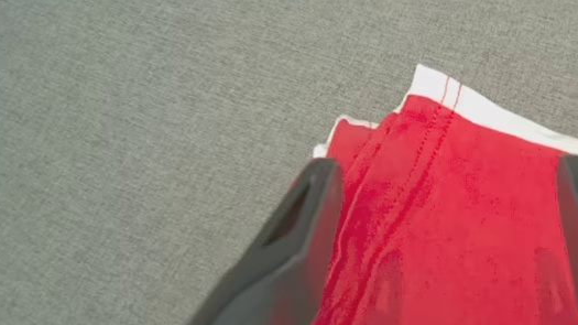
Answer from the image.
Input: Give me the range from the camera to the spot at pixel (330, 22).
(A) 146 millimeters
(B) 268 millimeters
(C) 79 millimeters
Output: (B) 268 millimeters
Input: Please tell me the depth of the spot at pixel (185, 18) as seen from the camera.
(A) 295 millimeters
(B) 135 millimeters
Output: (A) 295 millimeters
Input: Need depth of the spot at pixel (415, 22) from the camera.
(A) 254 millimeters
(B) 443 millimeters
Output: (A) 254 millimeters
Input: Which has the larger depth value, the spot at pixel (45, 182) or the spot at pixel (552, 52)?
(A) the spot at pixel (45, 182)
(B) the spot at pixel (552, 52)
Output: (A) the spot at pixel (45, 182)
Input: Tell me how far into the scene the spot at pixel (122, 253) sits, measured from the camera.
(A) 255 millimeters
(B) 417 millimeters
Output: (A) 255 millimeters
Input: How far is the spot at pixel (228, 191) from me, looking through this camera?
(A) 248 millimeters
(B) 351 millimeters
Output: (A) 248 millimeters
